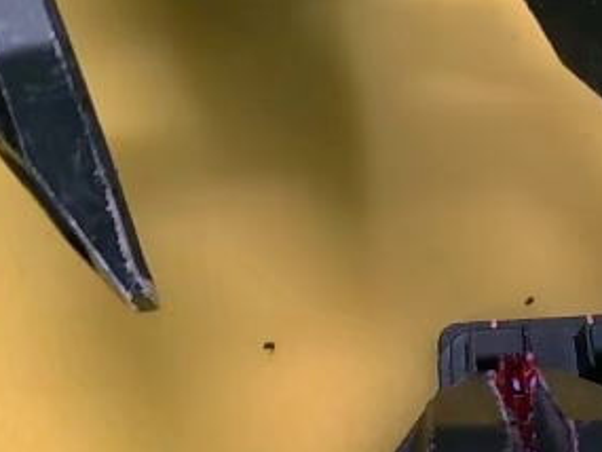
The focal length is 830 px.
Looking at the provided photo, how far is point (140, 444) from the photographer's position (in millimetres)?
125

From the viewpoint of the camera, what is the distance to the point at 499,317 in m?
0.136

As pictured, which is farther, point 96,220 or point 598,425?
point 96,220

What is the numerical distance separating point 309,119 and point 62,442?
0.071 metres

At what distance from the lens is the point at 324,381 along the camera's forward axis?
5.12 inches

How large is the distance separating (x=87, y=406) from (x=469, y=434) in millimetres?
71

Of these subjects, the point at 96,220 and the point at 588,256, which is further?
the point at 588,256

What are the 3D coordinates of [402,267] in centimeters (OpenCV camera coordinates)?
(1.7, 0.7, 14.2)

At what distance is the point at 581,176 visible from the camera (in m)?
0.152

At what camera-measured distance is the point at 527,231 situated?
14.6cm

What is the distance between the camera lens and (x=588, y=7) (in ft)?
0.434

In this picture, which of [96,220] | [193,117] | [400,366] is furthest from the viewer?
[193,117]

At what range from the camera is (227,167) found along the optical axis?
0.153m

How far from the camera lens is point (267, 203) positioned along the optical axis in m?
0.149

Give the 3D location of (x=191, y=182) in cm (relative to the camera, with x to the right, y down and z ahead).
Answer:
(-1.8, -0.7, 15.2)

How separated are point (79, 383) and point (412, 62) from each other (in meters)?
0.086

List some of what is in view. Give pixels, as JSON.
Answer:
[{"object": "red fuse", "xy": [518, 402]}]

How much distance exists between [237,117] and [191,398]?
5.5 cm
